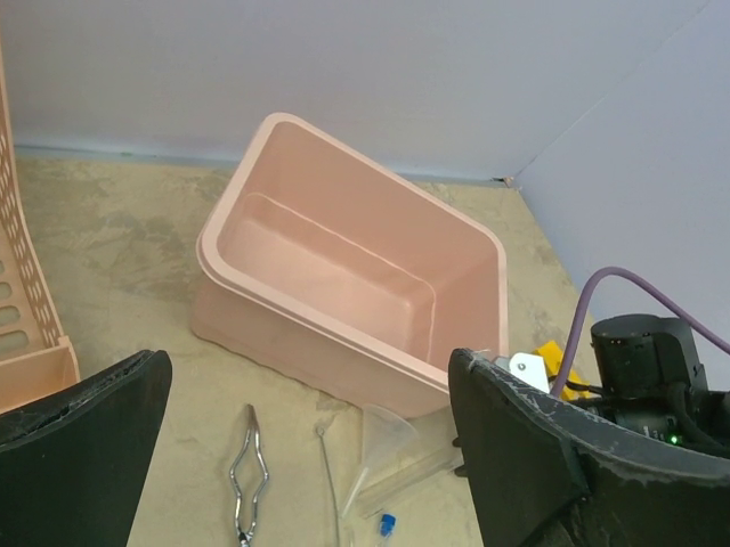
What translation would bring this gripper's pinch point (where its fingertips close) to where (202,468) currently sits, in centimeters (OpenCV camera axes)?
(-12.1, 14.0, 25.8)

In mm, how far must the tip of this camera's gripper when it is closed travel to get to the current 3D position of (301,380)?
351

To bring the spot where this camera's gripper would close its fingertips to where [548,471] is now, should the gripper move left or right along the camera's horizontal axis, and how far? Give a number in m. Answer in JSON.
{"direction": "right", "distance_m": 0.048}

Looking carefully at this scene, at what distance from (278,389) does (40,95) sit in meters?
0.36

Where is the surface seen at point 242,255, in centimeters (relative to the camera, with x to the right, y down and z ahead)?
(-13.6, -1.9, 53.4)

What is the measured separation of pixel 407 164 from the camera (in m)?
0.79

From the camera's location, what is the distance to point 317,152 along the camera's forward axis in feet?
1.62

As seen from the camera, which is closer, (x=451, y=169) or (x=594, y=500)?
(x=594, y=500)

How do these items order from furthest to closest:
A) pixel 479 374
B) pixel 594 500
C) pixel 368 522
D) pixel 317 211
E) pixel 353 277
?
1. pixel 353 277
2. pixel 317 211
3. pixel 368 522
4. pixel 479 374
5. pixel 594 500

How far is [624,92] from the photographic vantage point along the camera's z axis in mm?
815

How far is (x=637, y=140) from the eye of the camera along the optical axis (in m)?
0.80

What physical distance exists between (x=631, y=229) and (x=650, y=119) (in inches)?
6.77

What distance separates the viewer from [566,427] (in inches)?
3.43

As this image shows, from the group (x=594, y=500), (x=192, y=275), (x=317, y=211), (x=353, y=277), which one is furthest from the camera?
(x=353, y=277)

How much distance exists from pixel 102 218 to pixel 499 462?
484 millimetres

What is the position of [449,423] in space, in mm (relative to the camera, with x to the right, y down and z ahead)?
(97, 173, 569)

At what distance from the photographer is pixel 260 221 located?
22.19 inches

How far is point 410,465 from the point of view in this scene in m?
0.51

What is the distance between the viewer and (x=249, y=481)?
42.0cm

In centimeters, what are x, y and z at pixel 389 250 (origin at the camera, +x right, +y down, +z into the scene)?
(2.8, -2.7, 58.0)

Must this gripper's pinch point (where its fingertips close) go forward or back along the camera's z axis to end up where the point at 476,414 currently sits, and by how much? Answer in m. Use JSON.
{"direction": "back", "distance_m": 0.025}

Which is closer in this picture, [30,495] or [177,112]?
[30,495]

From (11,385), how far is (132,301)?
0.454ft

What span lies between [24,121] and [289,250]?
0.981 feet

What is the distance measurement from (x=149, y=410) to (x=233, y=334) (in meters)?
0.31

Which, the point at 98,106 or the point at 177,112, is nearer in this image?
the point at 98,106

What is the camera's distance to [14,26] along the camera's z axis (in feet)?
1.25
